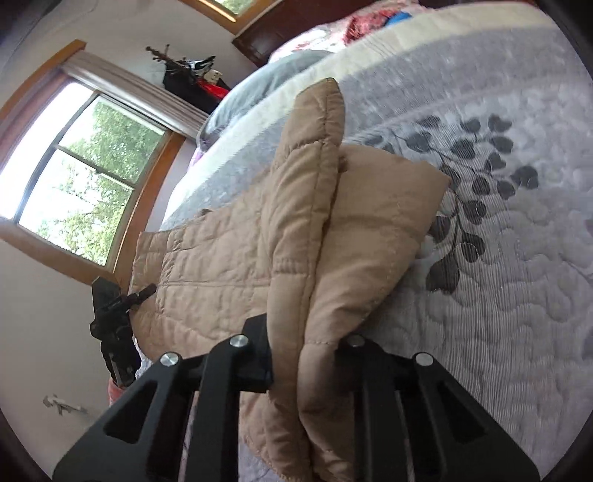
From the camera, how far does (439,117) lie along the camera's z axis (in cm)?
16.3

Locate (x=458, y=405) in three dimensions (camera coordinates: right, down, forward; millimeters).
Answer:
(50, 51, 44)

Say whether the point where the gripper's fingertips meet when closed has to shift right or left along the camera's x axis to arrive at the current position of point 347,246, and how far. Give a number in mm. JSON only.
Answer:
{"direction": "right", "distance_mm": 21}

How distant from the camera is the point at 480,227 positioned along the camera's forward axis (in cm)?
11.9

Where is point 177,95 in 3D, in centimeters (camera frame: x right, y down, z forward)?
(-114.3, -141.0, 160.2)

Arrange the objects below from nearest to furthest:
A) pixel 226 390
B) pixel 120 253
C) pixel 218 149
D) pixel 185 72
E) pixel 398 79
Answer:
pixel 226 390 → pixel 398 79 → pixel 218 149 → pixel 120 253 → pixel 185 72

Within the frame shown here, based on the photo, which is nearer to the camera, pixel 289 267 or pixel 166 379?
pixel 166 379

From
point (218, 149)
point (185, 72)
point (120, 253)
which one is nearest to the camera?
point (218, 149)

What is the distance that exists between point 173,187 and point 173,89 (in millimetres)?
1027

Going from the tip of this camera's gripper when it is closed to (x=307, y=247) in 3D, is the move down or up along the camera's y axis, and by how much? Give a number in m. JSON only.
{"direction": "up", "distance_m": 0.035}

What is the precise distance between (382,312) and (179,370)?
0.136 metres

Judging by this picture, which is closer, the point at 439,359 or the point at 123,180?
the point at 439,359

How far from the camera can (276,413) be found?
8.4cm

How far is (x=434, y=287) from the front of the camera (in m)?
0.132

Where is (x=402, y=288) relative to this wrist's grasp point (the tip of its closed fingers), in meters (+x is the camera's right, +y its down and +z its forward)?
(0.074, -0.005, 0.018)

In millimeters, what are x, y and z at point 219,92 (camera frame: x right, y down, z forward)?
(-765, -1485, 1782)

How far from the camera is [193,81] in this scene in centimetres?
161.6

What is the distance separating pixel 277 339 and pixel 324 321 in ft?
0.070

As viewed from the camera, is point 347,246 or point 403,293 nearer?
point 347,246

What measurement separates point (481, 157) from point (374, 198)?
4.89 inches

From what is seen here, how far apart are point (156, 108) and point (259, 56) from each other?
128.3 cm

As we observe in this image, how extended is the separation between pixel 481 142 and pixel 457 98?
0.222 ft

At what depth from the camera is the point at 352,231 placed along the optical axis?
3.87 inches

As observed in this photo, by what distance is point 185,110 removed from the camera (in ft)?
5.286

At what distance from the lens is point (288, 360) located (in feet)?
0.277

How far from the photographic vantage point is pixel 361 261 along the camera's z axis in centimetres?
9.1

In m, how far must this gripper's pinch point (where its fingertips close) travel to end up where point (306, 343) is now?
0.046
